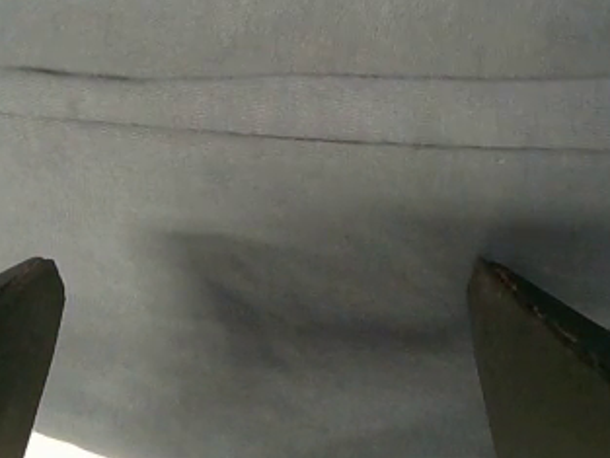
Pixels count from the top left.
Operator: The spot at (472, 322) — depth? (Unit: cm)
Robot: 15.2
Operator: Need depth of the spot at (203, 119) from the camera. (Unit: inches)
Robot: 6.6
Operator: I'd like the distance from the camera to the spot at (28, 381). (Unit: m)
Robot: 0.133
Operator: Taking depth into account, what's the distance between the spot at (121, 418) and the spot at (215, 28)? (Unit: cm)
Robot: 10.8
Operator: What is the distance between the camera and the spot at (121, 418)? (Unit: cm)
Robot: 20.7
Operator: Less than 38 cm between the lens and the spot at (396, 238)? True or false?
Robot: true
